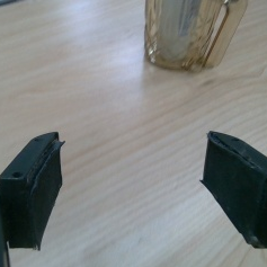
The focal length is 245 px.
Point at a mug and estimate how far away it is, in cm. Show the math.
Location: (184, 34)
Edge pixels: (144, 35), (232, 35)
Size in pixels = 232 - 144 = 88 px
Physical size ~ 9.0 cm
Distance from the camera = focal length * physical size / size in pixels = 245 * 9.0 / 88 = 25.1 cm
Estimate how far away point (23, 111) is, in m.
0.24
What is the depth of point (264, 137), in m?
0.21
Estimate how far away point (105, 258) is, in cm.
15.6
